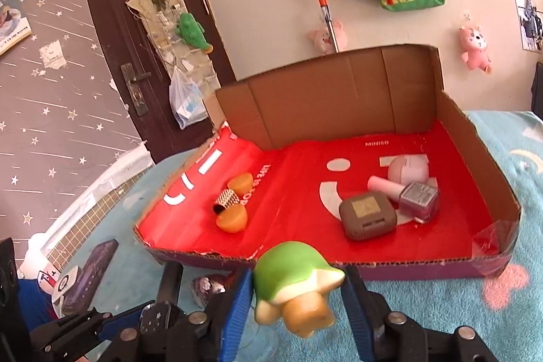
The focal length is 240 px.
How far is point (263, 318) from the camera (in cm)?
10.6
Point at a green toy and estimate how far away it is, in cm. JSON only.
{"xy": [188, 28], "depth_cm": 86.7}
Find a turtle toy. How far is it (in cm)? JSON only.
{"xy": [294, 279], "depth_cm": 10.1}
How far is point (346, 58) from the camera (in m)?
0.286
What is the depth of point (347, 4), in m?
0.878
